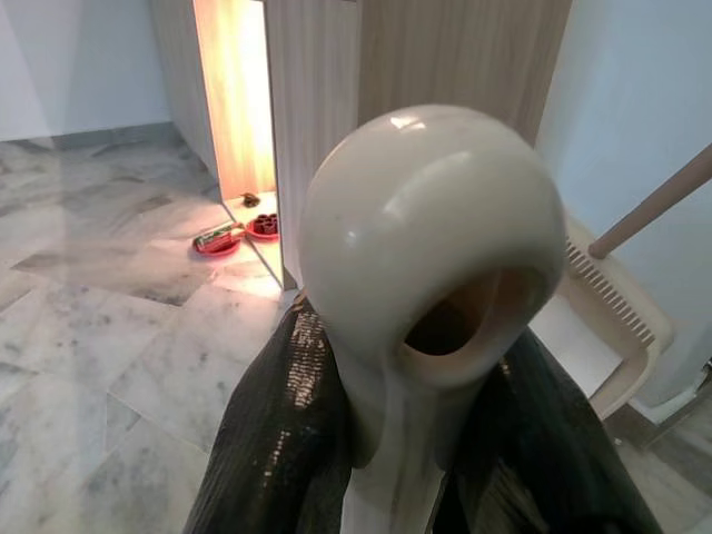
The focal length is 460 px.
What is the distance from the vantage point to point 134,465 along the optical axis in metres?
0.89

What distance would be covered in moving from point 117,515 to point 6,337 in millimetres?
642

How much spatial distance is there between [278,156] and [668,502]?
3.590 ft

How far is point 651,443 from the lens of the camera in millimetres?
976

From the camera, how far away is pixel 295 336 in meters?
0.07

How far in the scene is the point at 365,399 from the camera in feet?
0.21

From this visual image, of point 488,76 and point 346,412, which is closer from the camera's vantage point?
point 346,412

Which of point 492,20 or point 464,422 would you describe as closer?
point 464,422

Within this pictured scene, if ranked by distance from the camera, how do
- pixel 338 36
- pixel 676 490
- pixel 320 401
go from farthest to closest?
pixel 676 490 → pixel 338 36 → pixel 320 401

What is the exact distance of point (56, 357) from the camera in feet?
3.64

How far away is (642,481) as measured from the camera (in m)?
0.90

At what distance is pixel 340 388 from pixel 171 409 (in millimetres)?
1064

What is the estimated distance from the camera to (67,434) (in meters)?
0.94

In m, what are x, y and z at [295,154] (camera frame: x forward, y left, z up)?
(1.011, 0.146, 0.250)

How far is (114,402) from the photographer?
1.01 m

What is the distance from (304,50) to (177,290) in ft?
2.65

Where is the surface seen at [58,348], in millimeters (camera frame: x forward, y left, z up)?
(1133, 760, -208)
